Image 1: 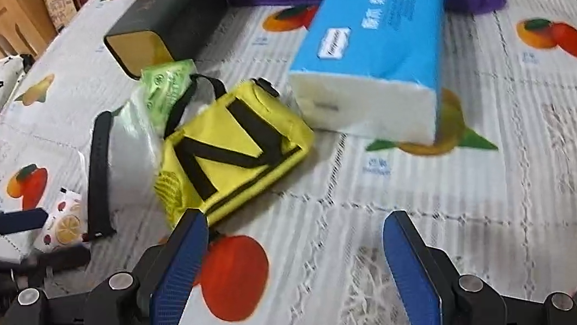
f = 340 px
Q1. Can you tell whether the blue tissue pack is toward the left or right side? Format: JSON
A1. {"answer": "right"}

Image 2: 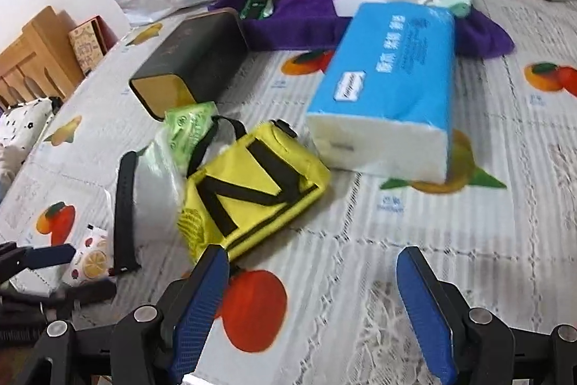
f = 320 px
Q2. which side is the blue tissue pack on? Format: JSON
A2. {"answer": "right"}

